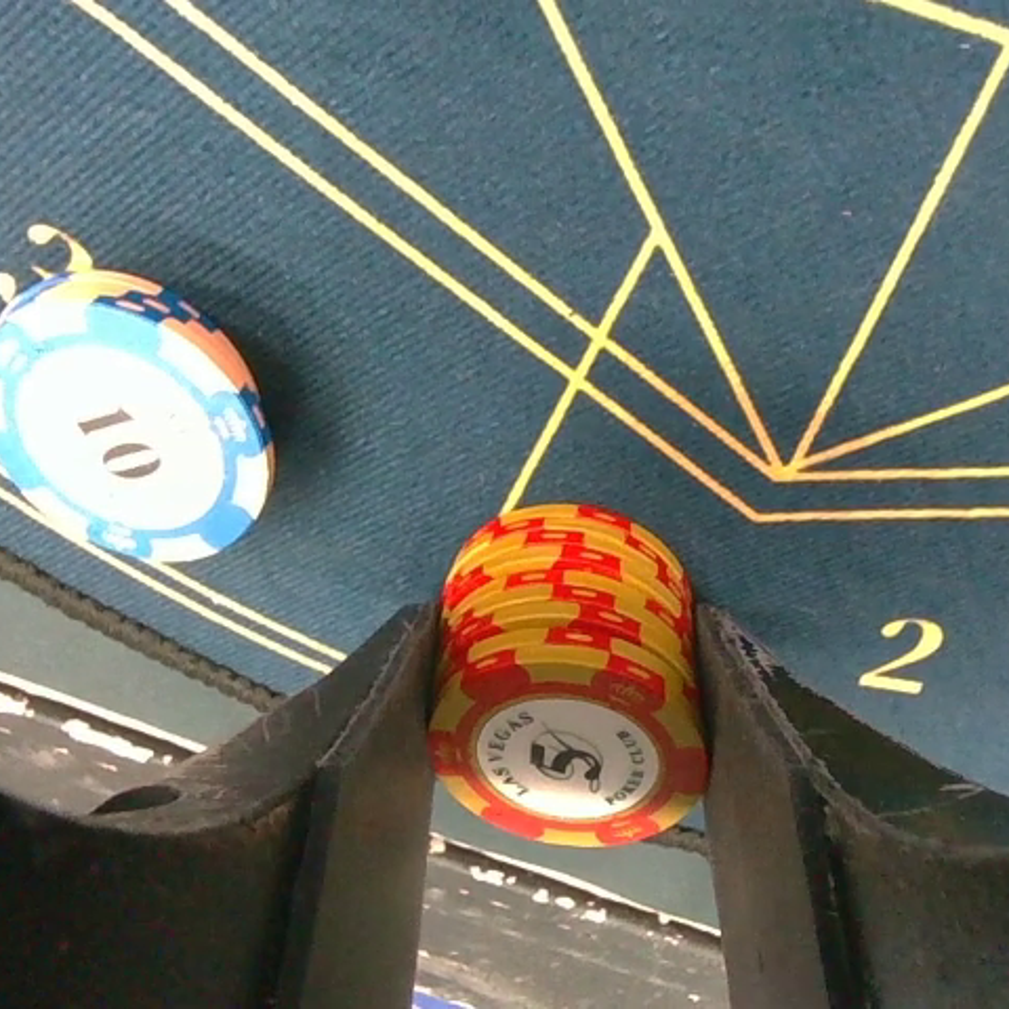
Hey, how wide's the blue-white chip at pixel 118,415?
[A] 73 millimetres
[B] 40 millimetres
B

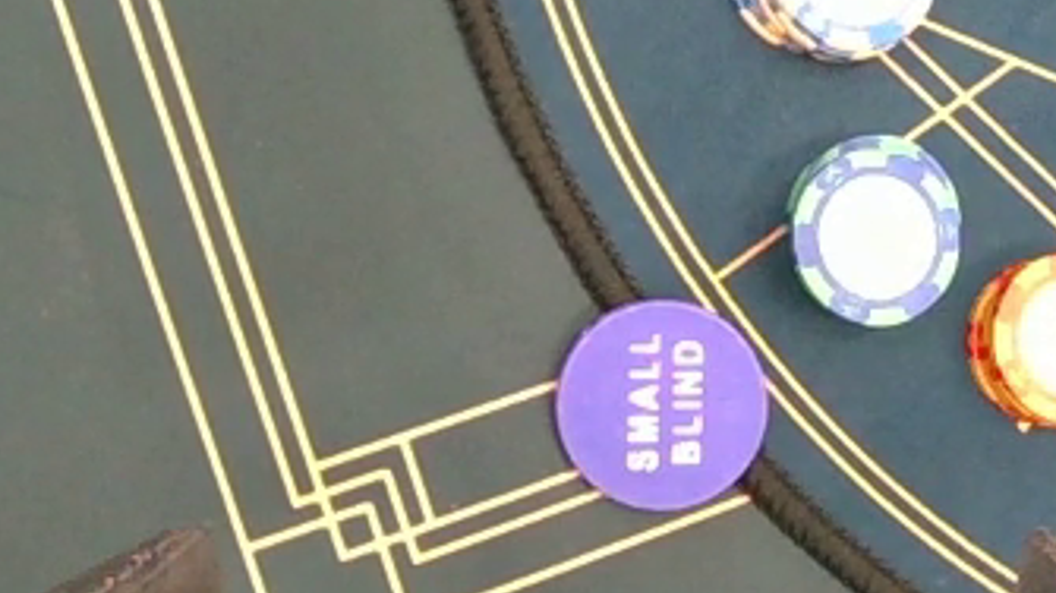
Hey, how wide's the purple round marker?
[A] 84 millimetres
[B] 47 millimetres
[C] 26 millimetres
B

